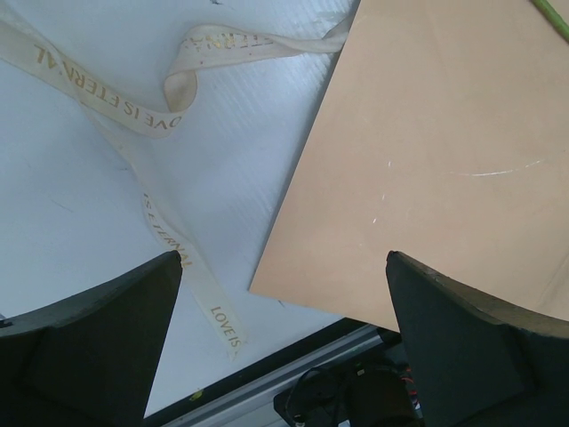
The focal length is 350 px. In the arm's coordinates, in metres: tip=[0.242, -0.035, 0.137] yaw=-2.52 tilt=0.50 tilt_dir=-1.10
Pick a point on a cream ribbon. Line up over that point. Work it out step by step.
Cream ribbon: at (208, 46)
Spot straight below the gripper: (272, 179)
Offset right in the picture ≈ -0.039 m
Offset up in the picture ≈ 0.090 m
Picture right, in the arm's axes = (cos(yaw), sin(yaw)) = (cos(-2.52), sin(-2.52)) = (-0.813, -0.582)
Picture up, in the arm's axes = (-sin(yaw), cos(yaw)) = (0.582, -0.813)
Move = offset right × picture right + offset up × picture up = -0.039 × (-0.813, -0.582) + 0.090 × (0.582, -0.813) = (0.084, -0.050) m
Target = tip + move = (0.242, -0.035) + (0.084, -0.050) = (0.326, -0.085) m
Distance to move = √(0.084² + (-0.050)²) = 0.098 m
Lined up before the move (within 0.02 m)? 0.098 ≥ 0.02, so no
